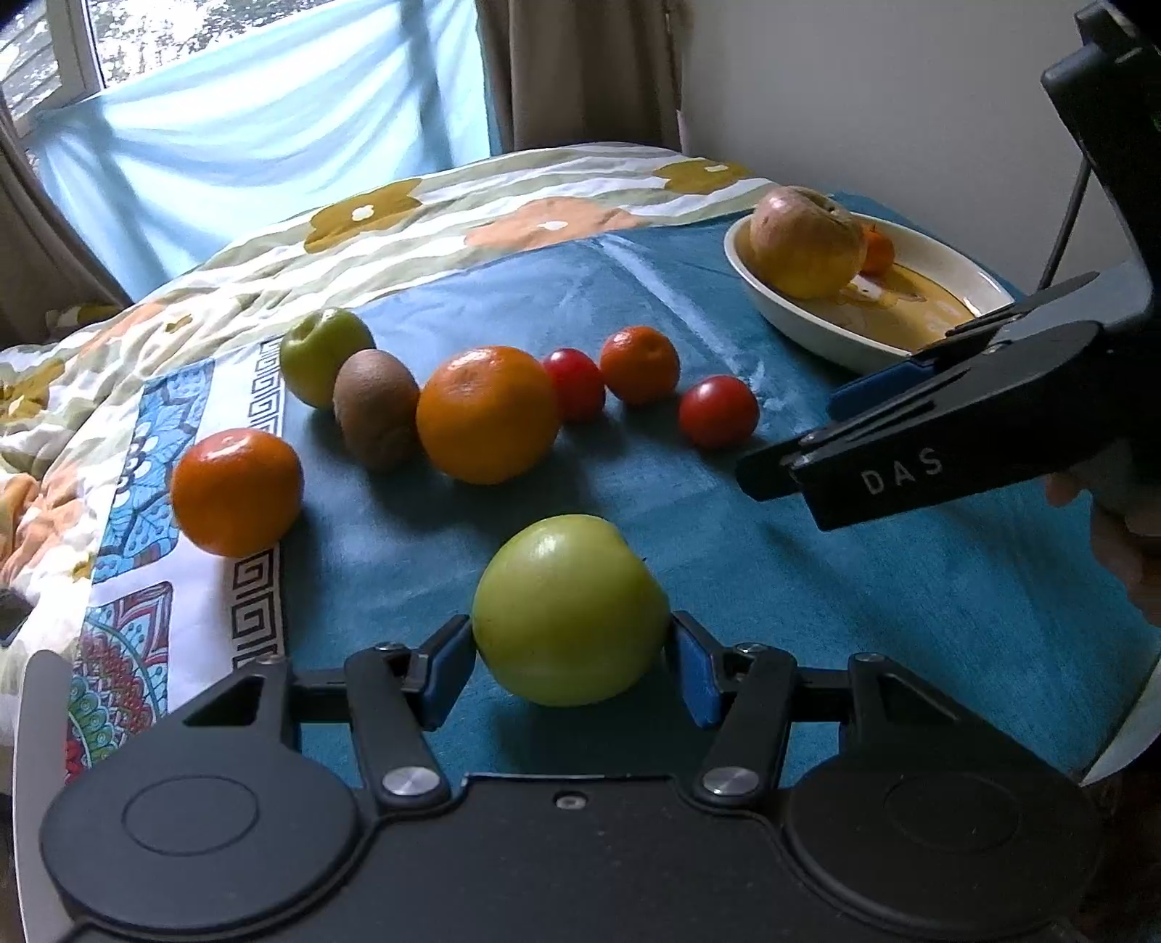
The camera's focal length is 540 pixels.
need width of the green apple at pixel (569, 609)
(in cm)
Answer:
~4.9 centimetres
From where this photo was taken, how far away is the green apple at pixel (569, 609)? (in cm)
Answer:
~12.6 centimetres
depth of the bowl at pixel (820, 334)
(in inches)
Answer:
~9.1 inches
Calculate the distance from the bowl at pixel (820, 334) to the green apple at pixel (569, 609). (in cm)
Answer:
~19.3 centimetres
